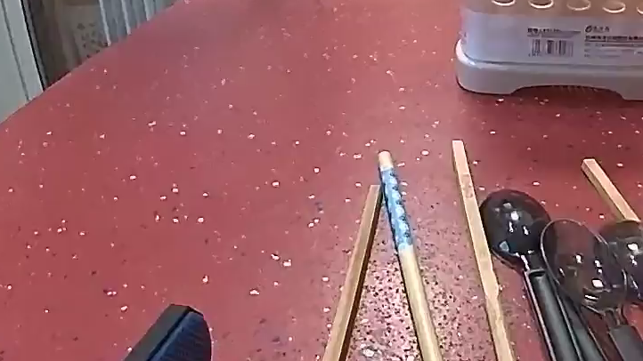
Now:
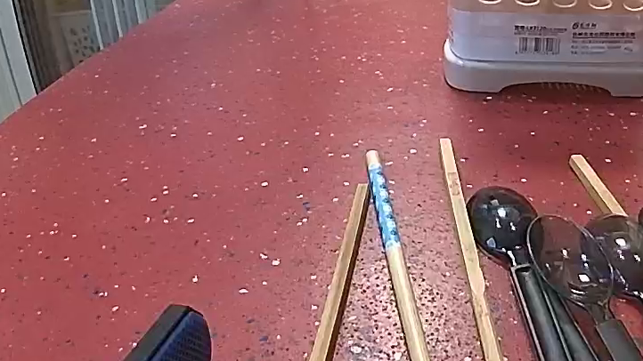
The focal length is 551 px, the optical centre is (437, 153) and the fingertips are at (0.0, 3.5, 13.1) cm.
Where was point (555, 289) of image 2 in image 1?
[568, 294]
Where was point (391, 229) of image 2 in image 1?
[403, 231]
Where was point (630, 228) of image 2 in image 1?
out of view
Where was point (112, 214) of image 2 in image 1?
[121, 212]
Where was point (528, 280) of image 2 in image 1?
[542, 285]
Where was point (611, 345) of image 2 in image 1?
[624, 351]
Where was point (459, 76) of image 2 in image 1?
[471, 78]
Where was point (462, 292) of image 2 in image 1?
[475, 296]
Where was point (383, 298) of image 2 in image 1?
[396, 300]
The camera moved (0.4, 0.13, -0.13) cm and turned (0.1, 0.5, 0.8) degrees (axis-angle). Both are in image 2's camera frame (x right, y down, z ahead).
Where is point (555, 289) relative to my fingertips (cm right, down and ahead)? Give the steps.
In image 1: (568, 294)
Lens distortion: too large to triangulate
Depth by eye ≈ 20.6 cm
Right of the camera ≈ 4.6 cm
Down from the camera ≈ 5.3 cm
From the fingertips = (right, down, depth) - fingertips = (4.6, 5.3, 20.6) - (0.0, 3.5, 13.1) = (4.6, 1.8, 7.5) cm
Between the fingers? no
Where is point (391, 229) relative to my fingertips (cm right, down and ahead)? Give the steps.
In image 1: (403, 231)
Lens distortion: small
Corrected for the turn = (403, 231) rotated by (-0.1, -0.5, -0.8) degrees = (399, 233)
Shift in x = 399 - 391 = 8 px, too small to triangulate
Depth by eye ≈ 24.1 cm
Right of the camera = (x - centre x) * depth / focal length = (391 - 437) * 24.1 / 551 = -2.0 cm
Down from the camera = (y - centre y) * depth / focal length = (229 - 153) * 24.1 / 551 = 3.3 cm
From the fingertips = (right, down, depth) - fingertips = (-2.0, 3.3, 24.1) - (0.0, 3.5, 13.1) = (-2.0, -0.2, 11.0) cm
Between the fingers? no
